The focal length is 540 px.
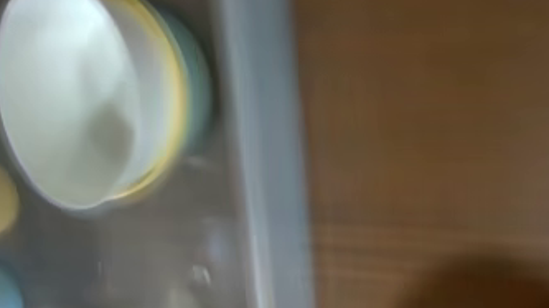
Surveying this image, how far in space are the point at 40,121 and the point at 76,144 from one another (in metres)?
0.024

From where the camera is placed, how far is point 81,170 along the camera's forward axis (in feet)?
1.024

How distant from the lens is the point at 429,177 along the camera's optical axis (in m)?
0.296

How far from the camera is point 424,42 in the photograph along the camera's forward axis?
283 millimetres

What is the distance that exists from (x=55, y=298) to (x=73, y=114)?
182 millimetres

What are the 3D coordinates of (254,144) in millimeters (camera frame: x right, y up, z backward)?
(-8, 4, -231)

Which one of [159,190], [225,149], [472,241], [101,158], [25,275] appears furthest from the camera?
[25,275]

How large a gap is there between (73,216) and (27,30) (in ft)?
0.504

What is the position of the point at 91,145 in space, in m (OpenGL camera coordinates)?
(-0.107, 0.005, -0.317)

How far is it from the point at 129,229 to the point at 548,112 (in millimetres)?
278

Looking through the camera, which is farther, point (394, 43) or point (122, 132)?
point (122, 132)

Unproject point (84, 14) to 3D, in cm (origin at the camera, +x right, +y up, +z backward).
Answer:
(-9.8, 7.3, -28.2)

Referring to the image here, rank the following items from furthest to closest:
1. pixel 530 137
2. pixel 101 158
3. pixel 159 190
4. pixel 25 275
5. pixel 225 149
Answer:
pixel 25 275 > pixel 159 190 > pixel 225 149 > pixel 101 158 > pixel 530 137

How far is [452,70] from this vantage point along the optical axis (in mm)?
280

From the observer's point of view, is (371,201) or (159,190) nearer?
(371,201)

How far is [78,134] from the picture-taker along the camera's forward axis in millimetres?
318

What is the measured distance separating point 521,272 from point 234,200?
175 millimetres

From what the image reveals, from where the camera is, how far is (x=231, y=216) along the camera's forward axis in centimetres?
34.8

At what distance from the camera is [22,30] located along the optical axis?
0.296 metres

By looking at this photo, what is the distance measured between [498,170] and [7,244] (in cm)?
35.7

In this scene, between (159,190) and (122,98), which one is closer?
(122,98)

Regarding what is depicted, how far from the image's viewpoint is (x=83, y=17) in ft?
0.932

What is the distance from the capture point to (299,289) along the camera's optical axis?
332 millimetres
